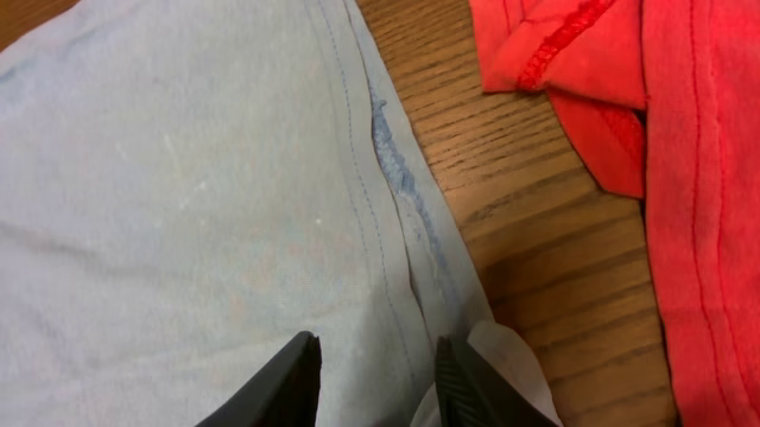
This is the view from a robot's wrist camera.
**Question:** How much do the fingers need to go left or right to get in line with the coral-red garment seen at (x=544, y=45)? No need to be exact. Don't use digits.
**Answer:** right by five centimetres

**Question:** What's the camera's distance to the coral-red garment seen at (x=544, y=45)? No need to be exact. Don't use digits.
**Answer:** twelve centimetres

